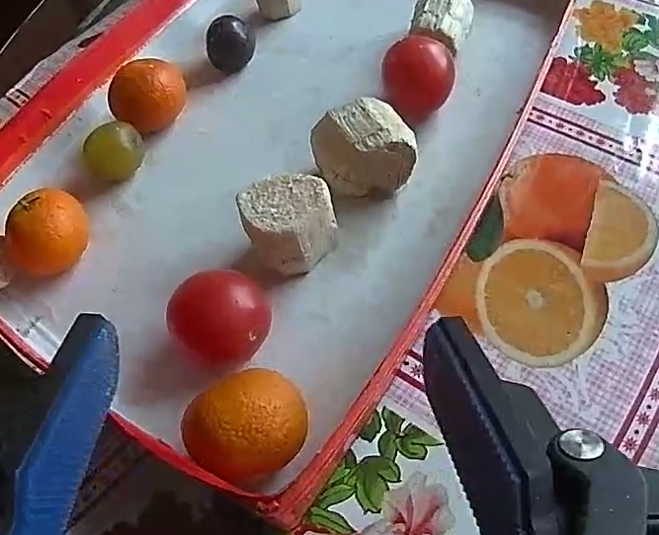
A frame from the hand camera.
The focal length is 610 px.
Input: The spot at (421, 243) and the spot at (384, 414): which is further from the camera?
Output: the spot at (421, 243)
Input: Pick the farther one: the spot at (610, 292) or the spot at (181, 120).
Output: the spot at (181, 120)
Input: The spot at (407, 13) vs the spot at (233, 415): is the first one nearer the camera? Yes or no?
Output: no
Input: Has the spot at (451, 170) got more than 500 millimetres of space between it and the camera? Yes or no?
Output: no
